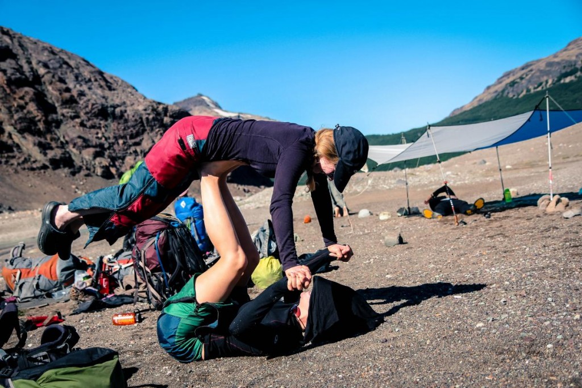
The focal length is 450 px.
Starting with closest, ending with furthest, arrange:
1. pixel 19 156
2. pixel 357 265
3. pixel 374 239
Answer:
pixel 357 265
pixel 374 239
pixel 19 156

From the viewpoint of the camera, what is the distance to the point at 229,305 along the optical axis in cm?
354

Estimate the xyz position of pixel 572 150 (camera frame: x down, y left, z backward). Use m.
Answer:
(-2.61, -16.77, -26.62)

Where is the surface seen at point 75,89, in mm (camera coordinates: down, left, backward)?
(-11154, 23005, -47688)

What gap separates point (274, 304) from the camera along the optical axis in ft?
11.7

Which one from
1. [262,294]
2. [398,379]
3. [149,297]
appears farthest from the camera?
[149,297]

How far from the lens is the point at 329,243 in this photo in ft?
12.6

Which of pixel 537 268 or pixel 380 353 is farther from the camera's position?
pixel 537 268

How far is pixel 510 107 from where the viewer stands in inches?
1569

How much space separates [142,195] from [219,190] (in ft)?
1.95

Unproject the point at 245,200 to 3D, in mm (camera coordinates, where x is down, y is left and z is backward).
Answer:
(451, 3259, -32250)

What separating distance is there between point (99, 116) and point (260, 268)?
47.5 metres

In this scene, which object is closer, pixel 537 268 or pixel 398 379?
pixel 398 379

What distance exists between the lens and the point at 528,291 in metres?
3.78

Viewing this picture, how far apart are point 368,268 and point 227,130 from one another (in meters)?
3.33

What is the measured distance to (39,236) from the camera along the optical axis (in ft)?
11.8

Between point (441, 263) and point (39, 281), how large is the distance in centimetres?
581

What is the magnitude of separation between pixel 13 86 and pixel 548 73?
6972 centimetres

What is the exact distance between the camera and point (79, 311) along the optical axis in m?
5.63

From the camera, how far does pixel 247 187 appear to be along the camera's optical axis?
168ft

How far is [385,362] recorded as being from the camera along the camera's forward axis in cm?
297

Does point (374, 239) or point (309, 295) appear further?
point (374, 239)

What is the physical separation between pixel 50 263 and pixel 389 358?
5.85 meters
